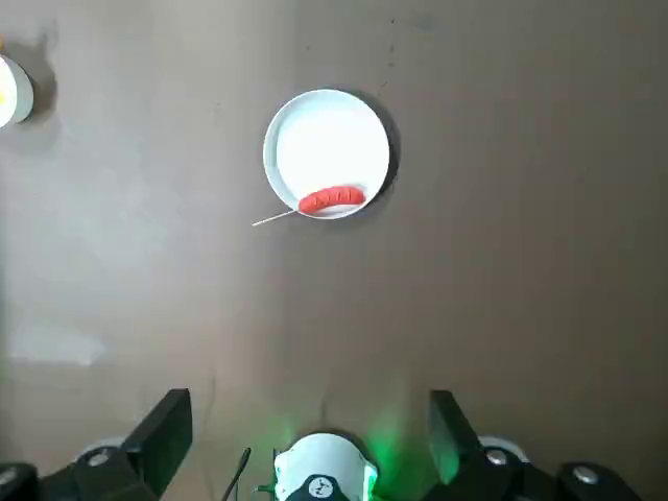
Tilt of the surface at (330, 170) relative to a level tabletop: 1°
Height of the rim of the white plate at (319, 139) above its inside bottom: 1.3 centimetres
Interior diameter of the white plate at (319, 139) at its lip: 17.4 centimetres
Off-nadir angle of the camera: 15°
